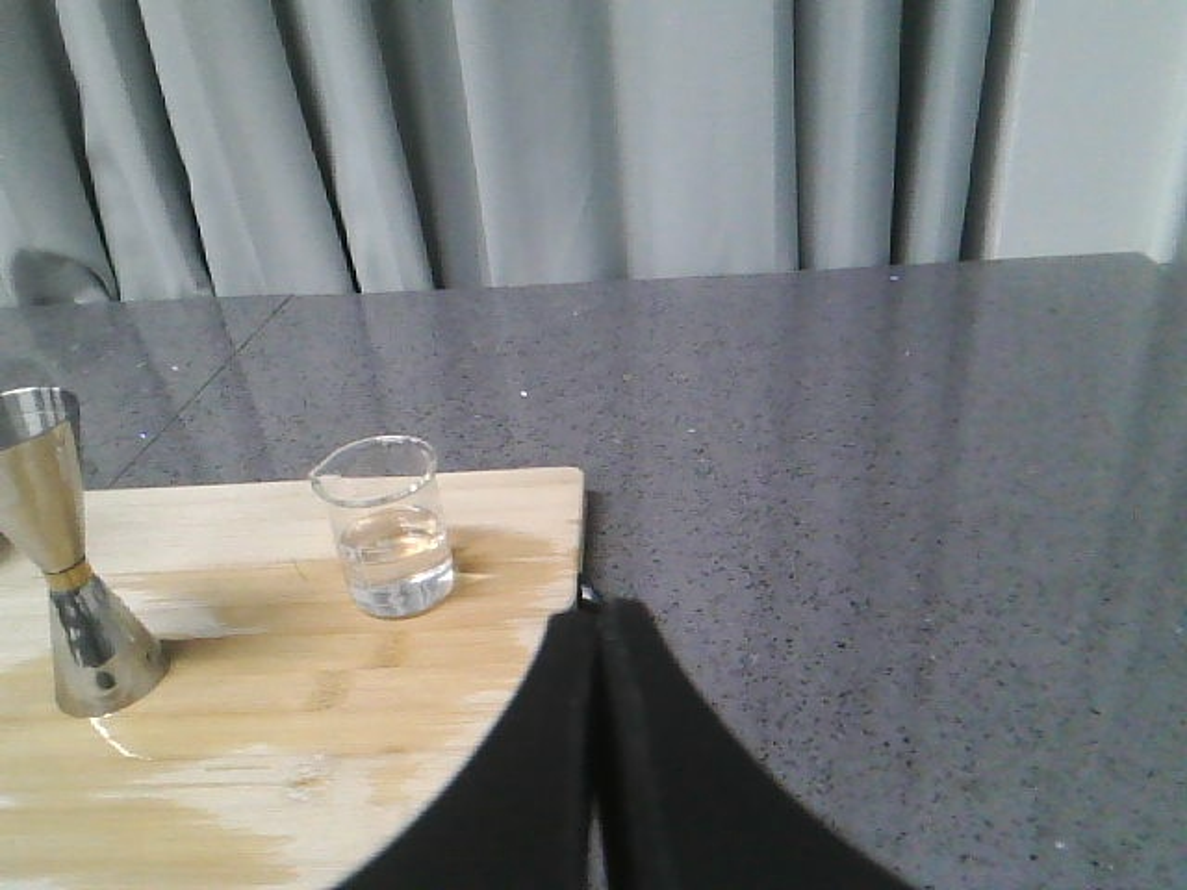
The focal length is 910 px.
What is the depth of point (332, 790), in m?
0.300
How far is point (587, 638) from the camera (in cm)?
10.3
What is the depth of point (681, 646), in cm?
36.9
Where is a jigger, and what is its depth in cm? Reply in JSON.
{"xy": [108, 659], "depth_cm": 33.7}
